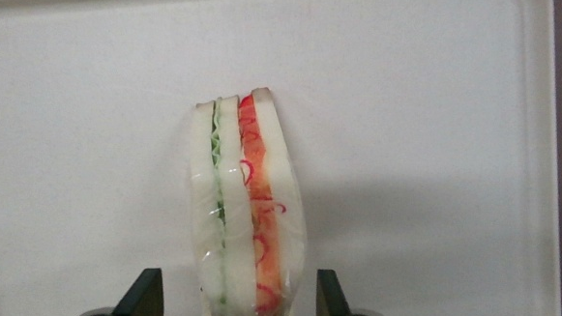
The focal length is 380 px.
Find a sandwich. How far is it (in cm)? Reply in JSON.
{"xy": [247, 227], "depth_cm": 16.1}
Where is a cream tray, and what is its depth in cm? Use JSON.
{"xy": [421, 101], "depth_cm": 23.8}
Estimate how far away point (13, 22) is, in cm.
22.2
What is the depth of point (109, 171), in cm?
23.2
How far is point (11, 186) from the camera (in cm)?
22.9
